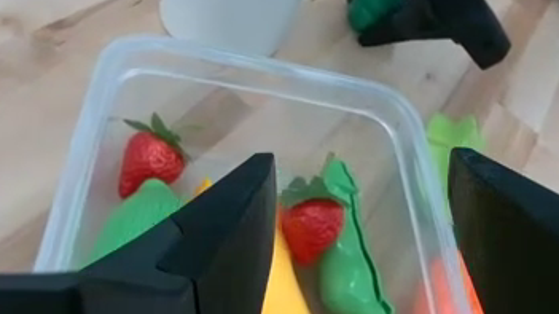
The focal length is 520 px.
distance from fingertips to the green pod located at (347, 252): 16.2 centimetres.
